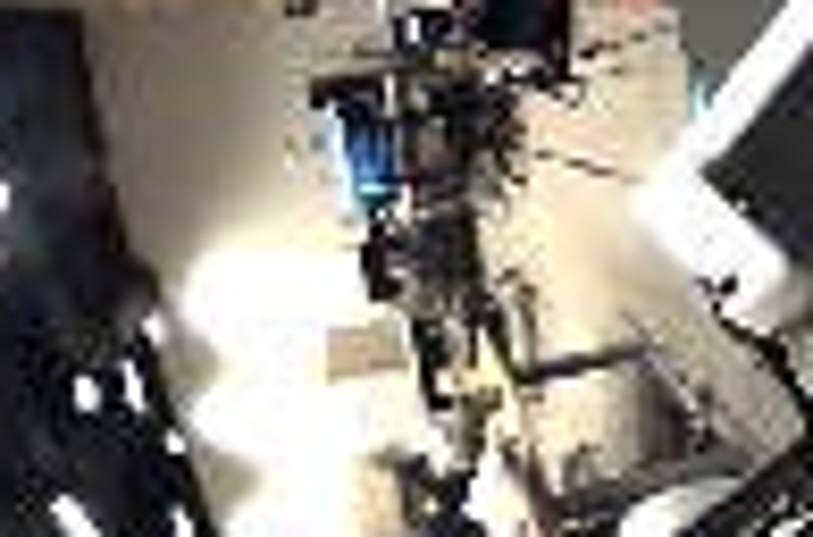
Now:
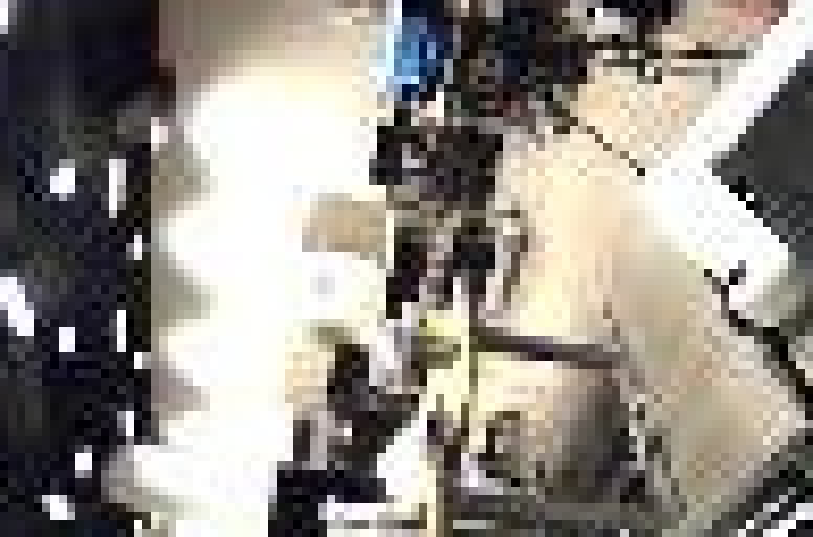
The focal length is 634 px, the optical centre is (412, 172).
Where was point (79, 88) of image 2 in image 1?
[71, 300]
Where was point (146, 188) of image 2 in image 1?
[163, 384]
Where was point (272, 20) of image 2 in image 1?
[232, 189]
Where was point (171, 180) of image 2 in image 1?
[184, 370]
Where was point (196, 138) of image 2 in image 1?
[195, 319]
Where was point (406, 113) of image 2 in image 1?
[378, 224]
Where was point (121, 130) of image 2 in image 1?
[120, 331]
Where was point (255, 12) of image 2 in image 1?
[214, 186]
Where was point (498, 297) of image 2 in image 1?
[523, 344]
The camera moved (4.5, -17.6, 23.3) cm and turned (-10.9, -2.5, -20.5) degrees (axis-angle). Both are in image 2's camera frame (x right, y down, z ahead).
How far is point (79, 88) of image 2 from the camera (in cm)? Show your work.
Match in image 1: (71, 300)
Lens distortion: too large to triangulate
Depth ≈ 485.2 cm
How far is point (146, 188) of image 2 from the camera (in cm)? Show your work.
Match in image 1: (163, 384)
Lens distortion: too large to triangulate
Depth ≈ 613.3 cm
